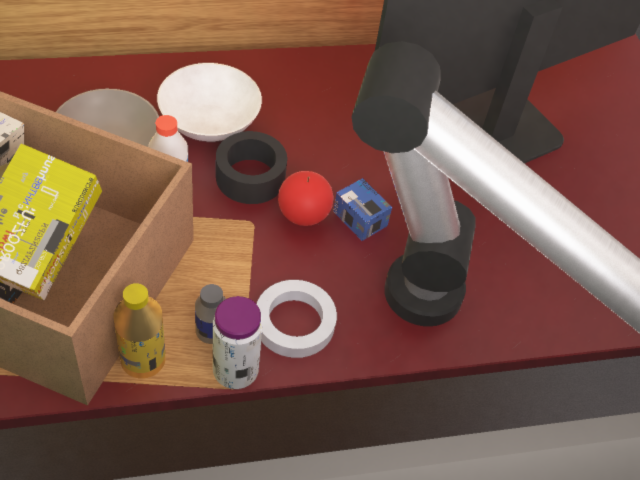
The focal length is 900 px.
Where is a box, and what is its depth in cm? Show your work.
Location: (362, 209)
Edge pixels: (343, 189), (381, 229)
Size in the image = √((381 - 343)² + (229 - 189)²) = 55 px
Actual size ≈ 8.4 cm
Distance from the camera = focal length · actual size / size in the image = 900 · 8.4 / 55 = 137.5 cm
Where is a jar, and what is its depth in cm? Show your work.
Location: (236, 342)
Edge pixels: (213, 342), (260, 342)
Size in the image = 260 - 213 = 47 px
Actual size ≈ 5.8 cm
Distance from the camera = focal length · actual size / size in the image = 900 · 5.8 / 47 = 111.1 cm
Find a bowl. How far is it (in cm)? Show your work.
Location: (210, 100)
Edge pixels: (158, 102), (260, 102)
Size in the image = 260 - 158 = 102 px
Actual size ≈ 16.5 cm
Distance from the camera = focal length · actual size / size in the image = 900 · 16.5 / 102 = 145.6 cm
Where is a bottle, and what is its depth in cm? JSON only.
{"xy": [207, 311], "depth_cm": 118.1}
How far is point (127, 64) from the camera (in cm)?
155.8
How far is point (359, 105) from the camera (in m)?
0.999
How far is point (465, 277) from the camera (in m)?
1.189
